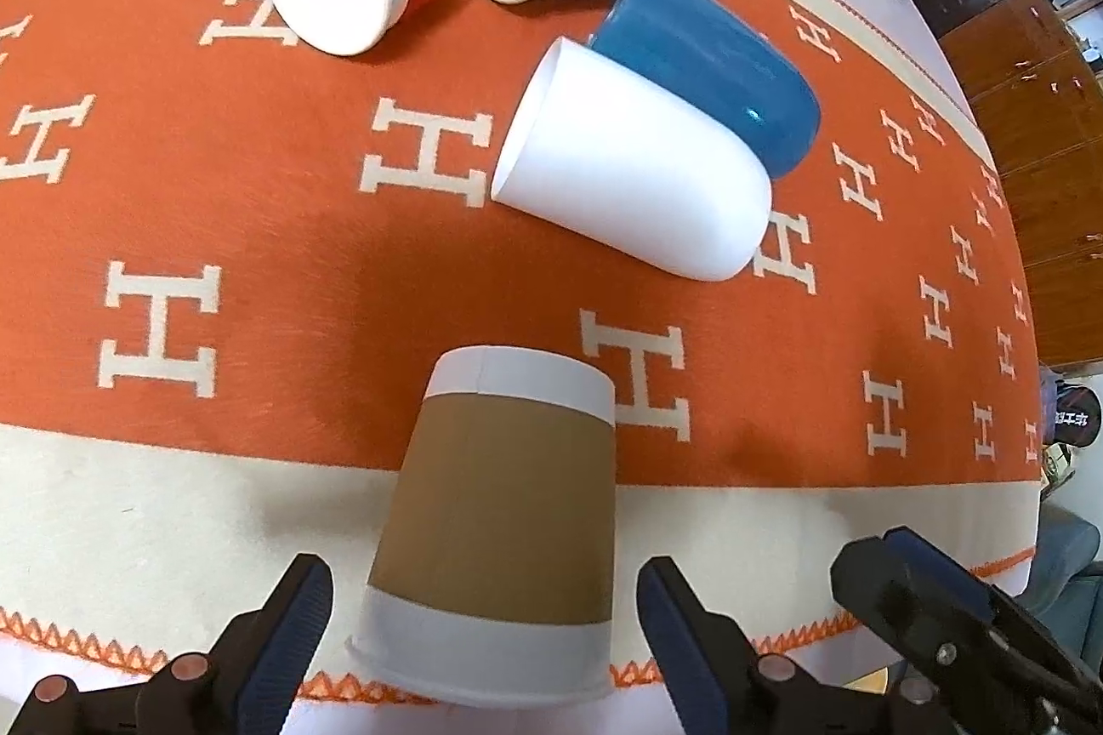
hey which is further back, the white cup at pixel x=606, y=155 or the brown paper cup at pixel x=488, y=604 white cup
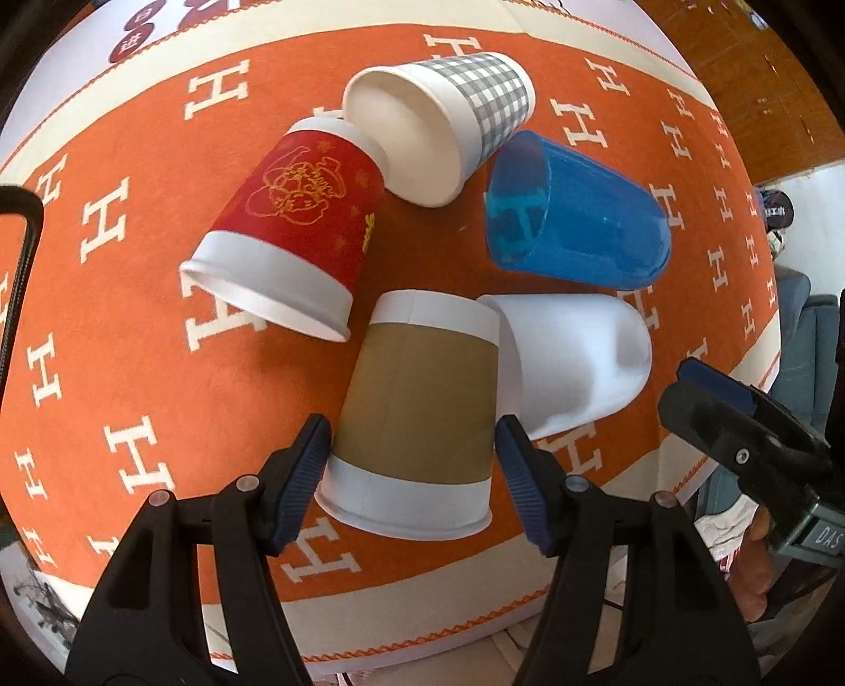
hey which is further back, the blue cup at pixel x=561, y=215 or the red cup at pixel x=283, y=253 blue cup
